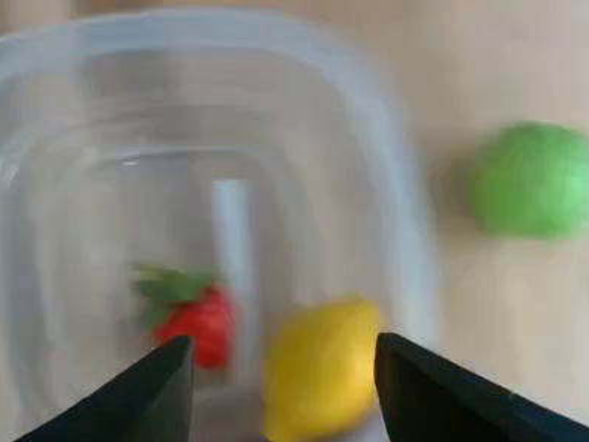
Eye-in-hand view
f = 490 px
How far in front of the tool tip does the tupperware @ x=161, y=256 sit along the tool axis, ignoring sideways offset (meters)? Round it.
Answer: Still 0.10 meters.
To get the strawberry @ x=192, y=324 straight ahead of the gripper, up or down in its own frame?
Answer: For pointing at the strawberry @ x=192, y=324, the required vertical shift in the gripper's frame is down.
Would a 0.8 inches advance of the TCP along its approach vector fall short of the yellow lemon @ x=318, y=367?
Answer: yes
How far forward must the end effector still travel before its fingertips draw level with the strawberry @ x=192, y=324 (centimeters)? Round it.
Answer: Something like 8 centimeters.
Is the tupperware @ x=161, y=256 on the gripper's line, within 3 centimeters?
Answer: no
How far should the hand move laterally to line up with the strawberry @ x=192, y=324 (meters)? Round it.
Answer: From here, 0.03 meters left.
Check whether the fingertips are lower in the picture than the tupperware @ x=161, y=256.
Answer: Yes.
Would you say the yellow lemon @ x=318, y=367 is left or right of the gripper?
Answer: I'd say right.
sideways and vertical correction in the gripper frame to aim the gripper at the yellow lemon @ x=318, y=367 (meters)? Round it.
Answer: It's 0.01 meters right and 0.03 meters down in the gripper's frame.
